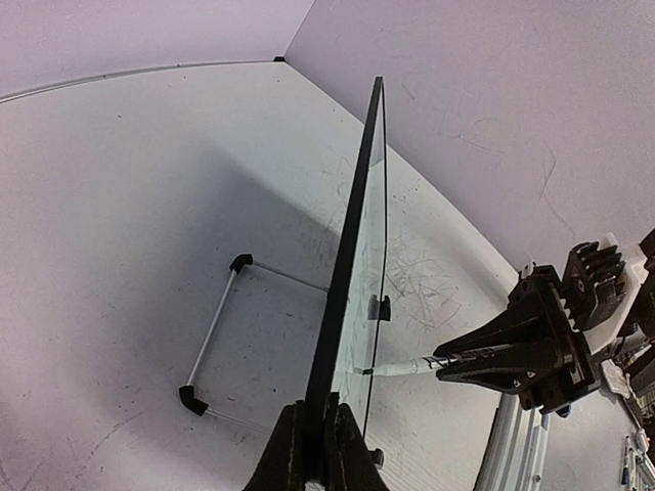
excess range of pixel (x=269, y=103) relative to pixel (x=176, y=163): 7.7 inches
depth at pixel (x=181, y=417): 8.7 inches
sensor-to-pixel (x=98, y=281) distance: 9.8 inches
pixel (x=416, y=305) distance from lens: 16.7 inches
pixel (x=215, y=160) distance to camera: 16.3 inches
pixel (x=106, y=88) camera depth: 15.7 inches
